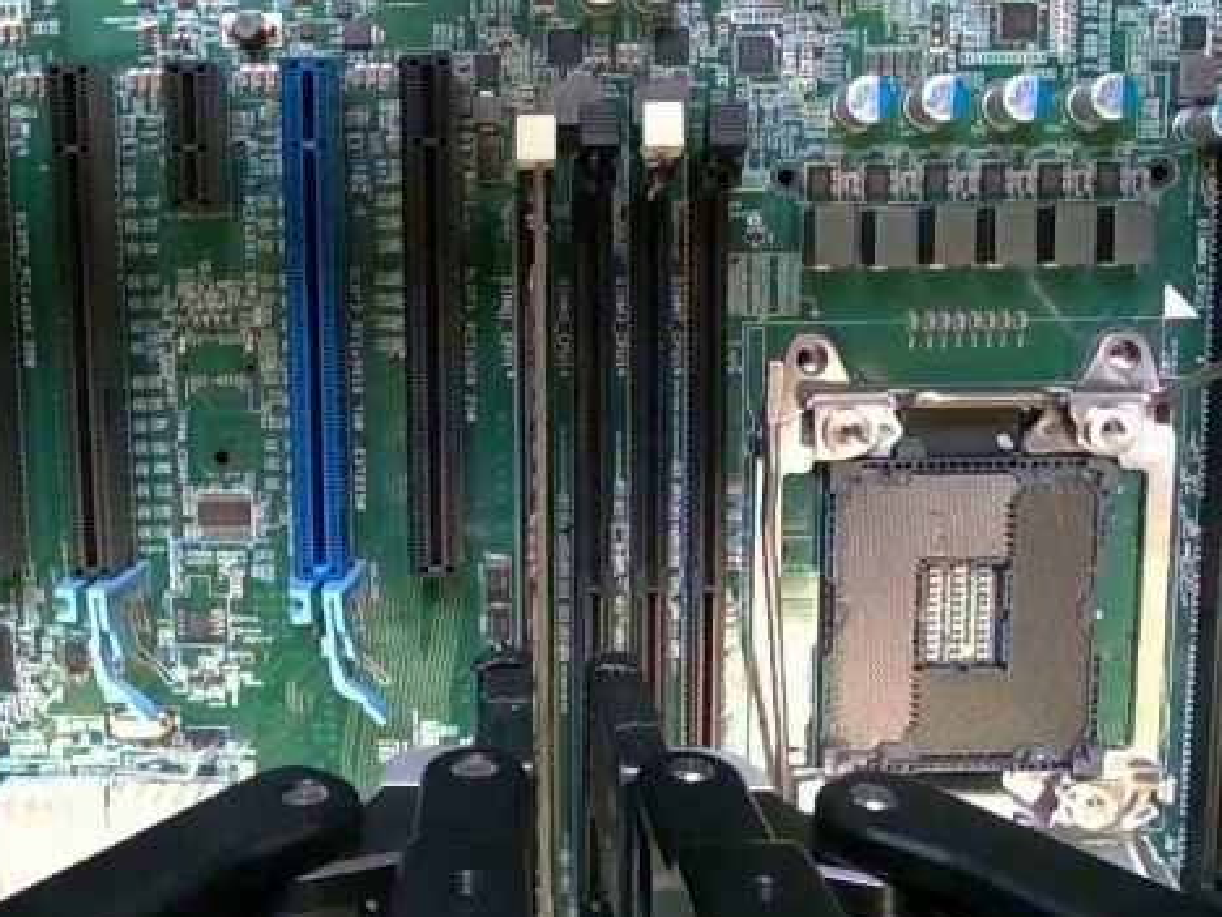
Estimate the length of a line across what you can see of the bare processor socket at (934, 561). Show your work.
Real size ~ 7.5 cm
Endpoints: (763, 553), (1168, 573)
Size in the image = sqrt((1168 - 763)**2 + (573 - 553)**2) = 405 px
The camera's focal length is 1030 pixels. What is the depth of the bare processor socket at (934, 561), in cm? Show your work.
Depth = focal length * real size / size in the image = 1030 * 7.5 / 405 = 19.1 cm
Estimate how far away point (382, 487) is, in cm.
18.8
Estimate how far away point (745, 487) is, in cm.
18.5
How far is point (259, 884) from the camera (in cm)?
9.0
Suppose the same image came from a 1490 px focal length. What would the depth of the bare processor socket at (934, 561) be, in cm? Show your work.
Depth = focal length * real size / size in the image = 1490 * 7.5 / 405 = 27.6 cm
